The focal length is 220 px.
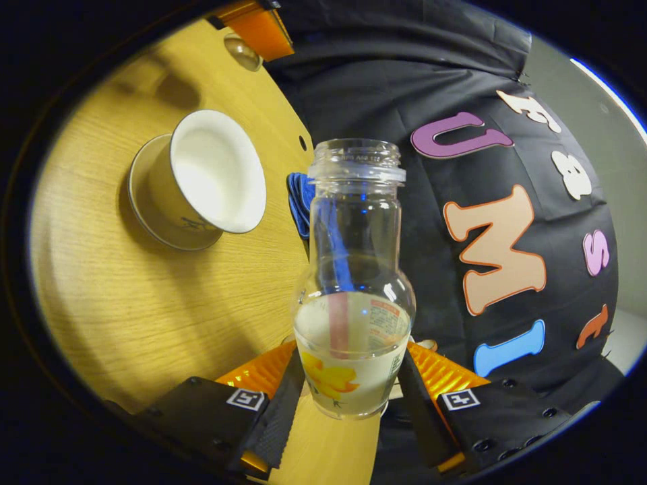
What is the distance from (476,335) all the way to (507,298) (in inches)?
6.64

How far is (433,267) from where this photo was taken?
23.19 inches

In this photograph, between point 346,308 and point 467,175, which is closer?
point 346,308

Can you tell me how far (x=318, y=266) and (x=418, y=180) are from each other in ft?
2.189

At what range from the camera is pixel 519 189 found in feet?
1.625

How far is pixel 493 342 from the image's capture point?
469mm

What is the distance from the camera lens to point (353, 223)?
8.2 cm

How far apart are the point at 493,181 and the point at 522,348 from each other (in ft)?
2.228

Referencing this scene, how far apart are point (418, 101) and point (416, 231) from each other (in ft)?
1.974

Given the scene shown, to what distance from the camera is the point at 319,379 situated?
0.094 meters

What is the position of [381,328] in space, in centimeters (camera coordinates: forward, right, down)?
(8.1, 2.3, 4.0)

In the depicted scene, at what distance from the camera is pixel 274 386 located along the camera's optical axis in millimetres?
79

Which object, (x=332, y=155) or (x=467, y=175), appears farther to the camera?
(x=467, y=175)

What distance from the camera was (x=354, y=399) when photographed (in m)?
0.092

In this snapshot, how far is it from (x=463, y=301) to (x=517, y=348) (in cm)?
32.4

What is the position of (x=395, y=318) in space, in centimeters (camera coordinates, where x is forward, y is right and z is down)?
(8.3, 3.0, 3.7)

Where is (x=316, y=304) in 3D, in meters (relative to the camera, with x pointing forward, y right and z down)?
(0.086, -0.003, 0.029)

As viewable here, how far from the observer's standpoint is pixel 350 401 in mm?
93

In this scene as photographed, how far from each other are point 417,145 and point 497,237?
0.438 metres

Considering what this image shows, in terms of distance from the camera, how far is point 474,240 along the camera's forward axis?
55.8 centimetres
